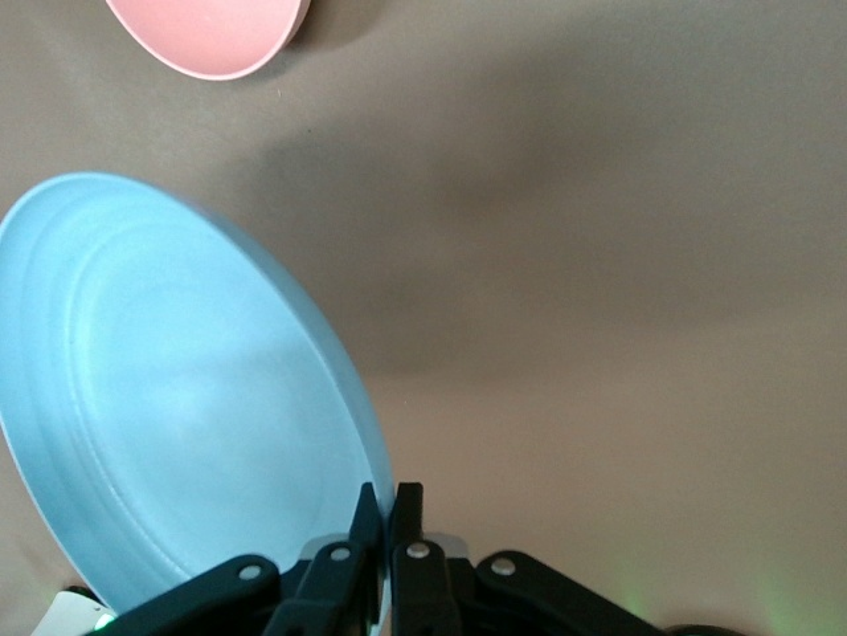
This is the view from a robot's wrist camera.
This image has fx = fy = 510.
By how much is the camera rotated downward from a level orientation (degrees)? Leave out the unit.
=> 55
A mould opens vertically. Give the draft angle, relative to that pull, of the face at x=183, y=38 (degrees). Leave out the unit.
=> 35
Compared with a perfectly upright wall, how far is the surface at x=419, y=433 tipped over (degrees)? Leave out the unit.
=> 90
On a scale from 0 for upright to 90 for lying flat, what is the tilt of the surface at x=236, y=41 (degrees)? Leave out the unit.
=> 41
